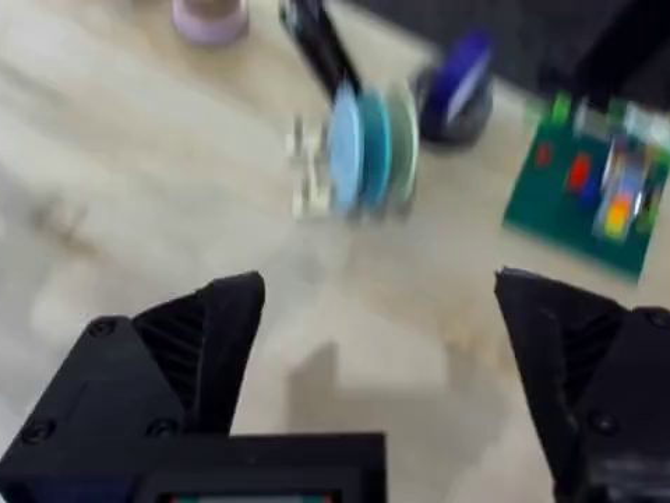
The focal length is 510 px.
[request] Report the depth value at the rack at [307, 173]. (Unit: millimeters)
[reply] 539
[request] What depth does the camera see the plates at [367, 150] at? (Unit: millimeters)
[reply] 440
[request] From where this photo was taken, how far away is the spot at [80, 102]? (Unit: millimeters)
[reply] 552
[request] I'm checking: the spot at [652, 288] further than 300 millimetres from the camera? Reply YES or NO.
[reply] YES.
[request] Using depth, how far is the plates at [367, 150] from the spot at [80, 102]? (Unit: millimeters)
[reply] 321
